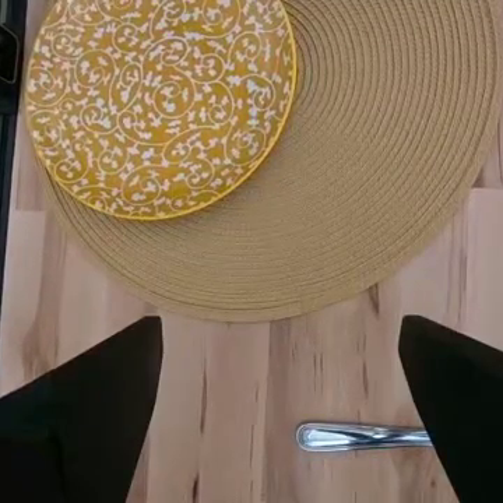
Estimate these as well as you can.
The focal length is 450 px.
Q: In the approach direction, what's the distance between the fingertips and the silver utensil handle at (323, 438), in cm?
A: 15.8 centimetres
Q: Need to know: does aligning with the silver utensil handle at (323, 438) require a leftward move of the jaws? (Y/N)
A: N
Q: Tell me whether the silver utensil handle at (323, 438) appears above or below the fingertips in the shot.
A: below
